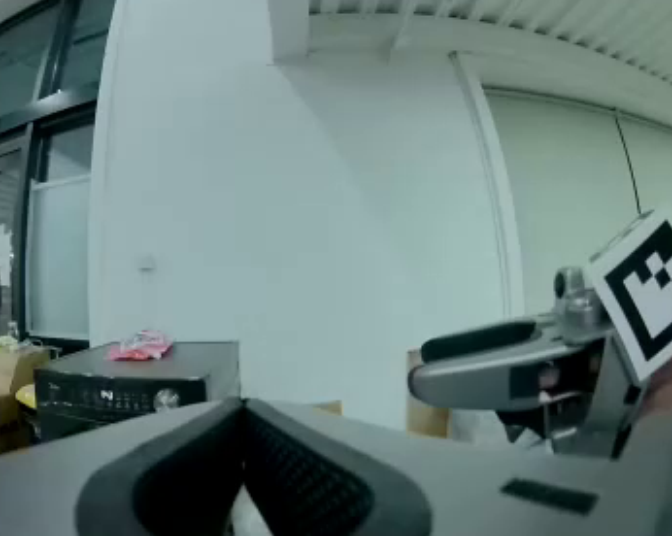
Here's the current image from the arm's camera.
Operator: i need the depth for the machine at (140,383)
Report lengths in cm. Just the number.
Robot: 60.0
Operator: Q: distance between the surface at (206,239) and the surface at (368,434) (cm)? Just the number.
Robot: 143.7
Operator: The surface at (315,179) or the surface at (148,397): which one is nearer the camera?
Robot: surface at (148,397)
